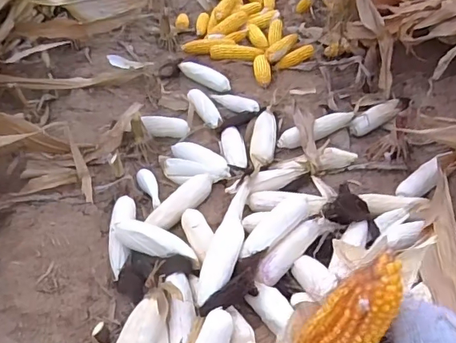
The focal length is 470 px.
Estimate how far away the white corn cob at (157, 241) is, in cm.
99.2
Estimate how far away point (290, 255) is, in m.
0.955
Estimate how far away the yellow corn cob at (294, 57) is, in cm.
159.5
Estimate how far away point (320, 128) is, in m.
1.258
